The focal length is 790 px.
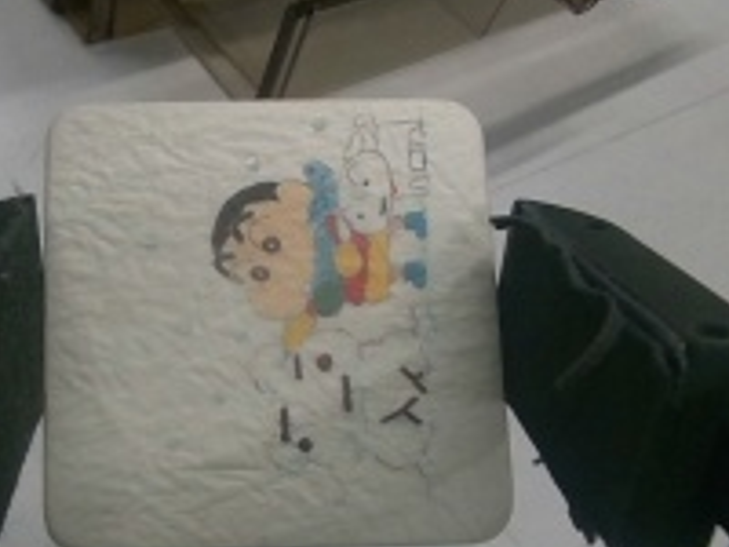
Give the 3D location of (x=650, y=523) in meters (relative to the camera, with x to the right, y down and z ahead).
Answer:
(0.029, 0.026, 0.086)

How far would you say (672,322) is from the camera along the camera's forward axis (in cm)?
8.4

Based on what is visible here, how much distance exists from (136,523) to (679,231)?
0.223m

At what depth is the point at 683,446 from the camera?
3.26 inches

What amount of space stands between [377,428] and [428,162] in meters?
0.038

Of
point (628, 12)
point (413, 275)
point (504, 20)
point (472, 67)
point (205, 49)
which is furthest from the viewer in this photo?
point (628, 12)

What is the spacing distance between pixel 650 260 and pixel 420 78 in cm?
18.0

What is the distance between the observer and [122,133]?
0.108 m

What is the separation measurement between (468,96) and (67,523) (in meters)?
0.211

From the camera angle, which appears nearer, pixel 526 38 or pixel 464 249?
pixel 464 249

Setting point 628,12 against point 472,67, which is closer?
point 472,67

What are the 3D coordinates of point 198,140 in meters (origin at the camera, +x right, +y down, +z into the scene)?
(-0.023, -0.019, 0.110)

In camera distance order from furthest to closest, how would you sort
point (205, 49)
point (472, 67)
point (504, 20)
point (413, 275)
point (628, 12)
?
point (628, 12)
point (472, 67)
point (504, 20)
point (205, 49)
point (413, 275)

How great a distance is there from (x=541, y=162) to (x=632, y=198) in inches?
1.27

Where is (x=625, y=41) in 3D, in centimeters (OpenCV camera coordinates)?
(9.5, -8.6, 32.5)

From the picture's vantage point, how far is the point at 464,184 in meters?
0.116

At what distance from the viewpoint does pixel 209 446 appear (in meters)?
0.097

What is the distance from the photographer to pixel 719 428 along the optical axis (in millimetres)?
83

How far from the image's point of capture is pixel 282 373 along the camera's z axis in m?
0.102

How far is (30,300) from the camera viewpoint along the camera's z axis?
94mm

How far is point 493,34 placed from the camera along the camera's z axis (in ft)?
0.971

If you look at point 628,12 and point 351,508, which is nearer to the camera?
point 351,508
